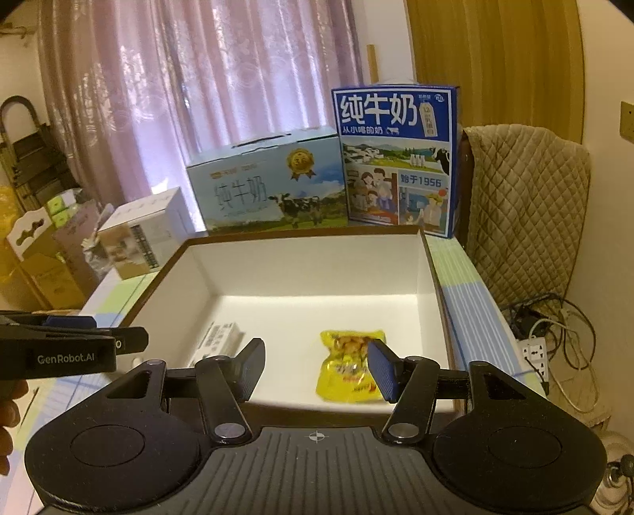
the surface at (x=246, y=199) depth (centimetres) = 51.4
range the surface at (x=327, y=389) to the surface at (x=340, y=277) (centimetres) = 16.3
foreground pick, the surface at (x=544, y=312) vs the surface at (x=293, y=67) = surface at (x=544, y=312)
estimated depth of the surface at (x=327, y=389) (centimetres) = 31.9
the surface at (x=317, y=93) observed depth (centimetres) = 119.9
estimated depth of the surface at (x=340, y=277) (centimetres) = 42.0
